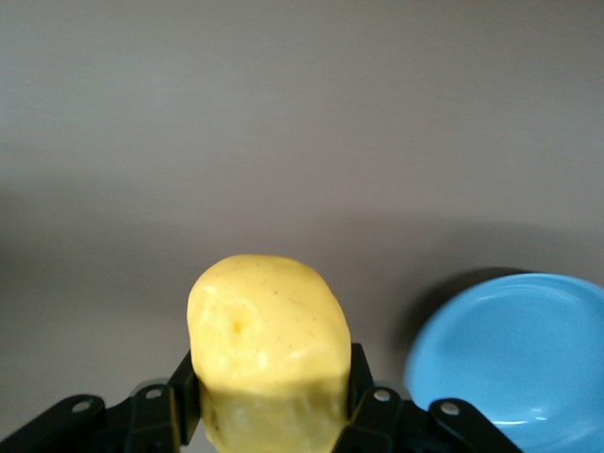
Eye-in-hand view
Prompt: What's the depth of the spot at pixel [270, 190] in this frame? Reply in plain English.
Response: In camera coordinates, the spot at pixel [270, 190] has a depth of 316 millimetres.

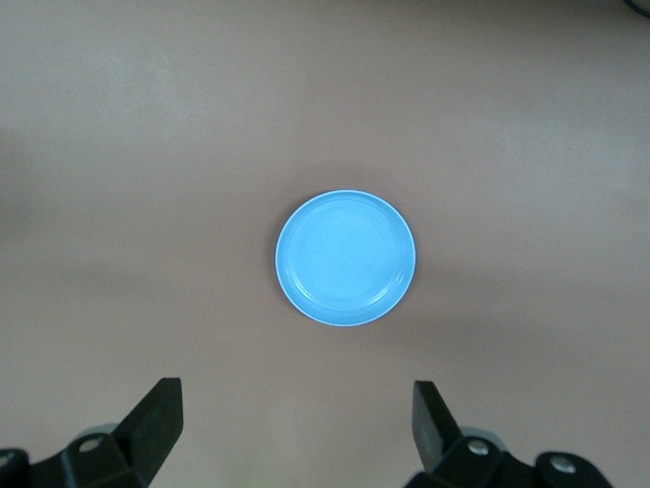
Prompt: What's the depth of the spot at pixel [130, 96] in this frame? Reply in plain English.
Response: In camera coordinates, the spot at pixel [130, 96] has a depth of 524 millimetres.

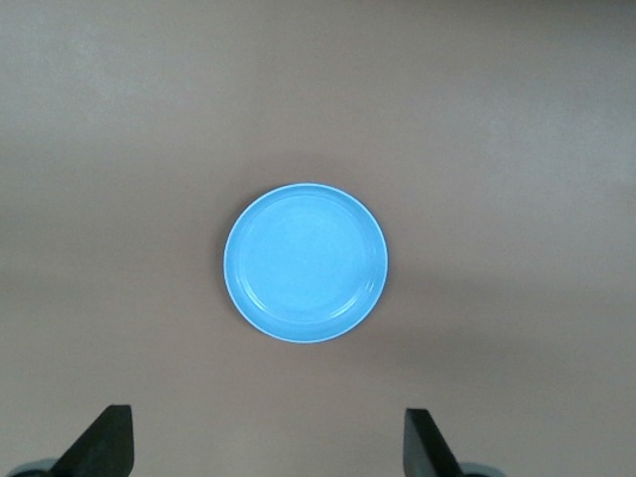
Prompt: What's the depth of the spot at pixel [326, 161] in this frame? Reply in plain English.
Response: In camera coordinates, the spot at pixel [326, 161] has a depth of 558 millimetres.

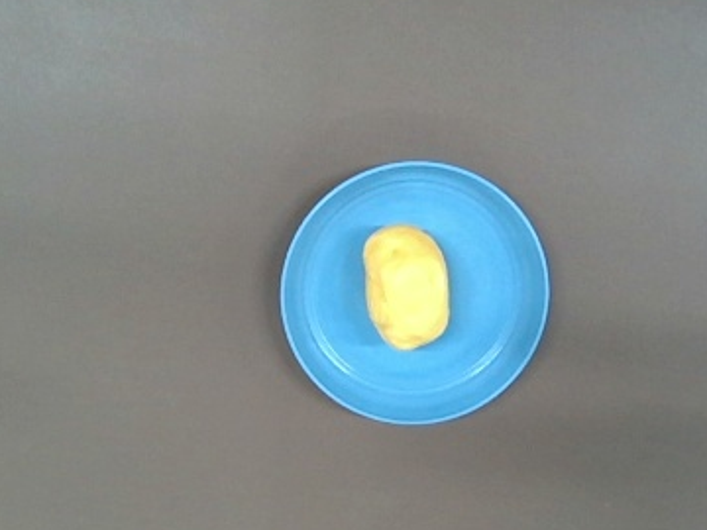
Prompt: What's the depth of the spot at pixel [305, 85] in this frame? Reply in plain English.
Response: In camera coordinates, the spot at pixel [305, 85] has a depth of 555 millimetres.

